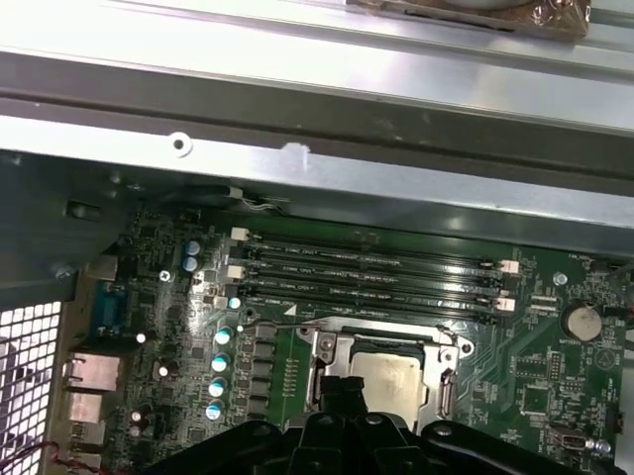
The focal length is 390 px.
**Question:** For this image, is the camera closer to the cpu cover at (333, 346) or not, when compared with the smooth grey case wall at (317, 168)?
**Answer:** No

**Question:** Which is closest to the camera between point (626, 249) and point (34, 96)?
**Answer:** Point (34, 96)

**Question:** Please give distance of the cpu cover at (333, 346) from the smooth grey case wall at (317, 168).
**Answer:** Roughly 15.9 centimetres

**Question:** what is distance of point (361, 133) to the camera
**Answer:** Roughly 7.7 centimetres

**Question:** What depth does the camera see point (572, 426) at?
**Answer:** Roughly 22.8 centimetres

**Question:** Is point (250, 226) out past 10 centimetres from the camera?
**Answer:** Yes

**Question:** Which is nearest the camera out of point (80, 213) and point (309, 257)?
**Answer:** Point (80, 213)

